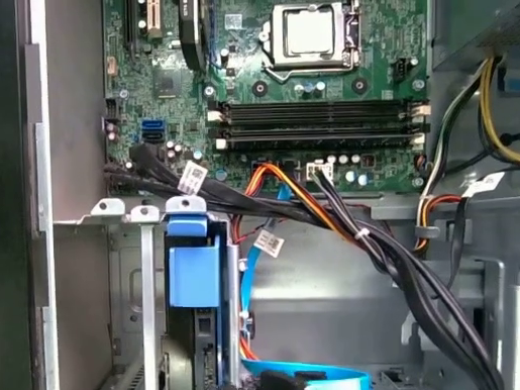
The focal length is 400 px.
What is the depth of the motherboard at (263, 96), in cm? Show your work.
Real span ~ 24.3 cm
Opposite edges: (106, 96), (426, 96)
Span in pixels = 426 - 106 = 320 px
Distance from the camera = focal length * real span / span in pixels = 400 * 24.3 / 320 = 30.4 cm
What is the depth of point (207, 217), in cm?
17.5
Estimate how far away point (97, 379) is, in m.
0.28
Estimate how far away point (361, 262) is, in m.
0.33
